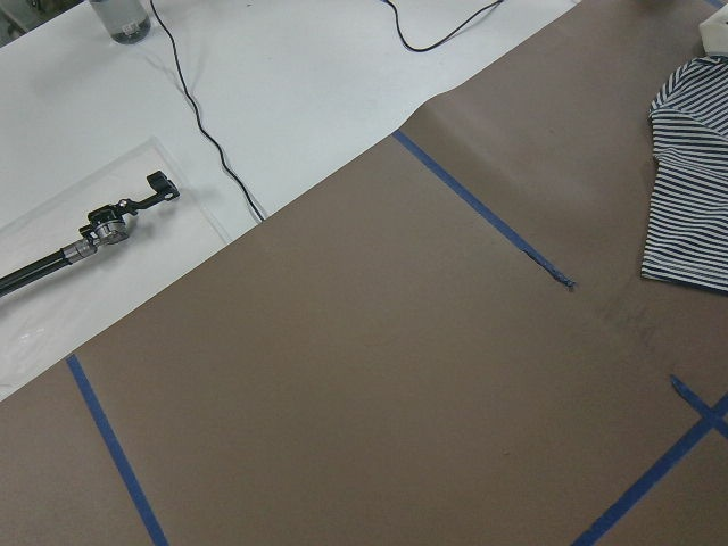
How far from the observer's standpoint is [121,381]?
0.49 m

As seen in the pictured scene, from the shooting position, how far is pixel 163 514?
0.44 meters

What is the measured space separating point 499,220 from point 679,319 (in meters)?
0.18

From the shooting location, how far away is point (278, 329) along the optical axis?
0.50 m

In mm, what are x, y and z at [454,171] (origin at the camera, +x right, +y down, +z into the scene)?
(94, -110, 553)

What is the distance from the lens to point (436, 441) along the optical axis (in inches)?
17.17

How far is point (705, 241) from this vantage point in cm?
48.4

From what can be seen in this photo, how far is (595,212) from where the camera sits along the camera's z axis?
513 mm

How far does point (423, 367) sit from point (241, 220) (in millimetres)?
341

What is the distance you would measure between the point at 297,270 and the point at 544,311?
236 mm

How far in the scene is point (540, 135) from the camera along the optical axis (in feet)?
1.84

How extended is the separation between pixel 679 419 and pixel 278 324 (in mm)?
349

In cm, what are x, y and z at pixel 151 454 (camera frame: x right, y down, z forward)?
(-18.5, 15.5, 46.1)

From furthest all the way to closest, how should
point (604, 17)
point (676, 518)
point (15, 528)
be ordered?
point (604, 17), point (15, 528), point (676, 518)

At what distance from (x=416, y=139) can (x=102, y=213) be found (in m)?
0.40

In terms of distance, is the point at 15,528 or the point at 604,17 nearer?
the point at 15,528

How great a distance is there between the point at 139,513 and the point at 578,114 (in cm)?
57.3

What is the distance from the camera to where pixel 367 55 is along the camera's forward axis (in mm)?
797

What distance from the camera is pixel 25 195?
0.75 meters

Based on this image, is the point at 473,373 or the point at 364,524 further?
the point at 473,373

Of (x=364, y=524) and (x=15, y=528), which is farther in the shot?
(x=15, y=528)

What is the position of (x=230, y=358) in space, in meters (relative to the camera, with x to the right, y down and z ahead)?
(-0.125, 0.077, 0.492)

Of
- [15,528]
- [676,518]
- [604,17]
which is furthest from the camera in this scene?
[604,17]
